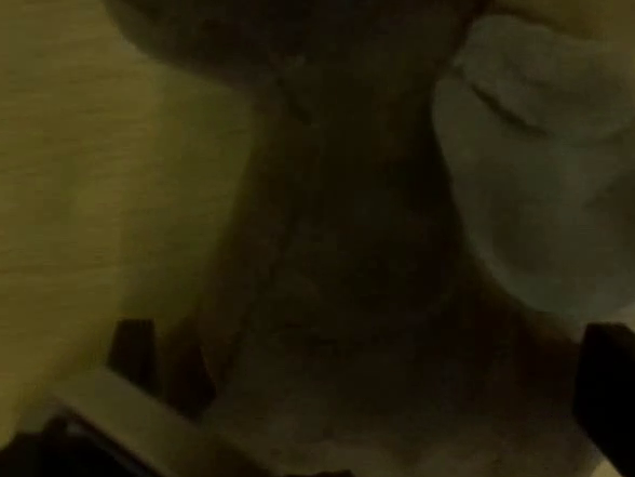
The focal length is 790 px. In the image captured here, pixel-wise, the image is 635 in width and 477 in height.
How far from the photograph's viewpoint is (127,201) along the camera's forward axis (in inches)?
7.72

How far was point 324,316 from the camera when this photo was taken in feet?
0.511

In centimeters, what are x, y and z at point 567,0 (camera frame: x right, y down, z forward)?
(5.4, -5.2, 18.1)

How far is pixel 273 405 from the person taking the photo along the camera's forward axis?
163 mm

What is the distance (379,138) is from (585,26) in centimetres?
7.0

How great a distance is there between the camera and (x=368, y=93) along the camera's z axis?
0.136 m

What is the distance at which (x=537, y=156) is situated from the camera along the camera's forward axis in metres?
0.137

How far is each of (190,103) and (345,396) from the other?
0.251 ft

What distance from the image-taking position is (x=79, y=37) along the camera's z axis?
17.6 cm

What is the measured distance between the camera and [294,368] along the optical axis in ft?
0.525

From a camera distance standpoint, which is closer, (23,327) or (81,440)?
(81,440)

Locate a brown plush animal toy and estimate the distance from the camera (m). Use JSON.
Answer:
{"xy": [367, 201], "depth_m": 0.147}

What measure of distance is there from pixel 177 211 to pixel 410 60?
0.084 m

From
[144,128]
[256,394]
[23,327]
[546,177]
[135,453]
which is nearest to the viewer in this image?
[135,453]

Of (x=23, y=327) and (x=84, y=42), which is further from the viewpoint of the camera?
(x=23, y=327)

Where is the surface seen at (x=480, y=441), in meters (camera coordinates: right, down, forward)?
(0.033, 0.042, 0.169)

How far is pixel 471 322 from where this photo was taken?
159 mm
